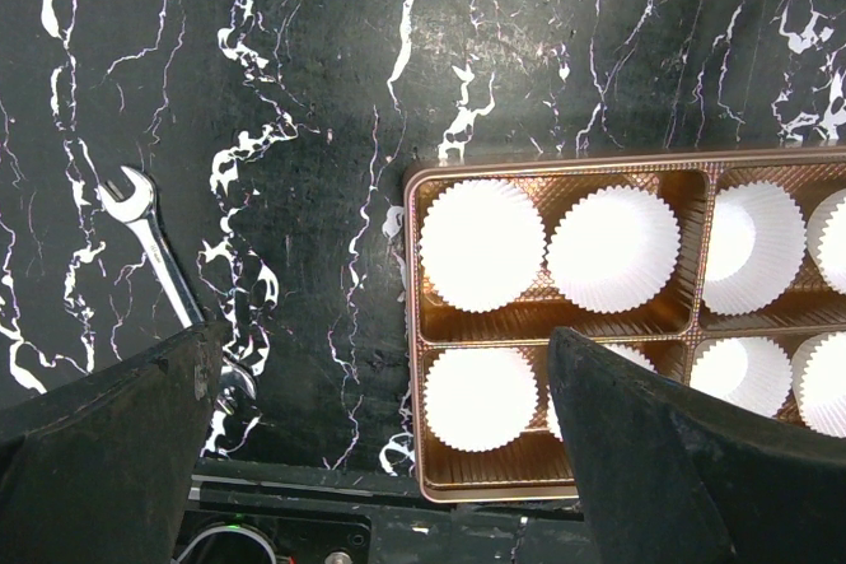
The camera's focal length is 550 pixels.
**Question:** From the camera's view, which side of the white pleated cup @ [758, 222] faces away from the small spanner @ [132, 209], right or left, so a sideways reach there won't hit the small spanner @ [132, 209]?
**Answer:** right

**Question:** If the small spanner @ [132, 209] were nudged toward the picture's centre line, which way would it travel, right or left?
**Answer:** right

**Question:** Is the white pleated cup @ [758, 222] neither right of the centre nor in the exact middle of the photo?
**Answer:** no

